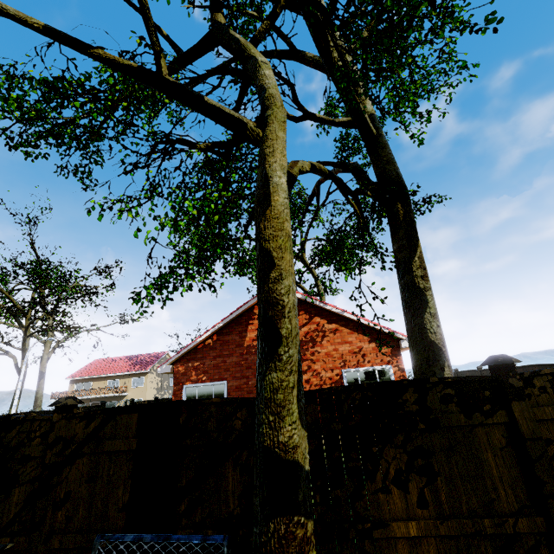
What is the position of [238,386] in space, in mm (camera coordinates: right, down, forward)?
(-1670, 4747, 12008)

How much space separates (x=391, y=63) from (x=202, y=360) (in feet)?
41.0

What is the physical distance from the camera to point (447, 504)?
10.2 feet

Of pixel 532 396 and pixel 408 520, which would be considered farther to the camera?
pixel 532 396

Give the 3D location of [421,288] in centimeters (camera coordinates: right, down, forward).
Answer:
(370, 30, 712)

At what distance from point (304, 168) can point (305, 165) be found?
0.05 metres

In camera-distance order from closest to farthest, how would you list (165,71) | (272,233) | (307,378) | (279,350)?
(279,350)
(272,233)
(165,71)
(307,378)

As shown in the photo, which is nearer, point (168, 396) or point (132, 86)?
point (132, 86)

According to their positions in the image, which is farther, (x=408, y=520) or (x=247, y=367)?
(x=247, y=367)

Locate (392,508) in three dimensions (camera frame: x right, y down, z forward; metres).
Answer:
(1.32, 2.65, 3.17)

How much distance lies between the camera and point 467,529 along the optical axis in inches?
117

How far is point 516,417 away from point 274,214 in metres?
3.64

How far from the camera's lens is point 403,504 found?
3.16 m

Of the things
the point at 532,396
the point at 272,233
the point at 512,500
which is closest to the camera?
the point at 272,233

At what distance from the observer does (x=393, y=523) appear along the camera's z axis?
3.09 m

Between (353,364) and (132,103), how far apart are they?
11.2 metres

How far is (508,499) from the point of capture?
120 inches

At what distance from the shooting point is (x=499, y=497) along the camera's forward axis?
306cm

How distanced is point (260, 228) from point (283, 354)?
1.27m

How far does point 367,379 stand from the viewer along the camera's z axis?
11375 millimetres

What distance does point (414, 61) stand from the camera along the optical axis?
12250 mm

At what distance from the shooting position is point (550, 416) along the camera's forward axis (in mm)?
3221

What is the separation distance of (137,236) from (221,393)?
7492 millimetres
